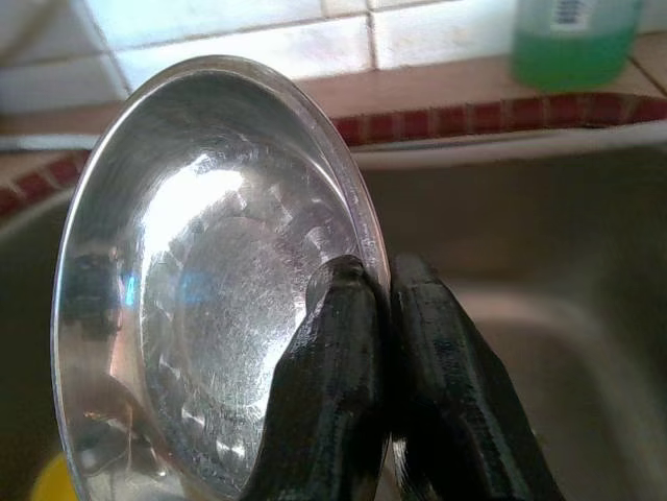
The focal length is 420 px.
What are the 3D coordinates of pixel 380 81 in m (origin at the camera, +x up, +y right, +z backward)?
(0.109, 0.034, -0.279)

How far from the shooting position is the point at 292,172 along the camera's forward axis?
0.427 feet

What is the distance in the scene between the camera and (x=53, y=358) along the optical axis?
0.570 feet

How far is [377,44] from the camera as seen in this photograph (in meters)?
0.28

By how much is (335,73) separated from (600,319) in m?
0.24

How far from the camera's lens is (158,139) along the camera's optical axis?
0.512 ft

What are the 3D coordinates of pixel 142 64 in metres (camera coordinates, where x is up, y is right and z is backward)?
(0.131, -0.138, -0.302)

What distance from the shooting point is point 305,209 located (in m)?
0.13

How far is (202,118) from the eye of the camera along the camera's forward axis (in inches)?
5.60

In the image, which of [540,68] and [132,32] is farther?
[132,32]

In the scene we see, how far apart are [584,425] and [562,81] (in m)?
0.20

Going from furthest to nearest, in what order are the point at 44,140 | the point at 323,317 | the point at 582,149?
the point at 44,140 → the point at 582,149 → the point at 323,317

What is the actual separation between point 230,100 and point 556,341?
26.1 cm

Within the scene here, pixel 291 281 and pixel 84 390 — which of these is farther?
pixel 84 390

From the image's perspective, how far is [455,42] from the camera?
0.27m

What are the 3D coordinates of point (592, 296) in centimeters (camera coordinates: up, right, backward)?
(-3.4, 16.6, -26.0)

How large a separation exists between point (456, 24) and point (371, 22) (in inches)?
2.18

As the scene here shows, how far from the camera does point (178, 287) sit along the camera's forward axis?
0.17 meters

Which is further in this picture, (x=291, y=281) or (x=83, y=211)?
(x=83, y=211)

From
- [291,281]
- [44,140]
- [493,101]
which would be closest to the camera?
[291,281]

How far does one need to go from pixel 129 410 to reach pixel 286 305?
93 mm

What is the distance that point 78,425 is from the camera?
0.557 feet

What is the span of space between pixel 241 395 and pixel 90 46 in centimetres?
28.2
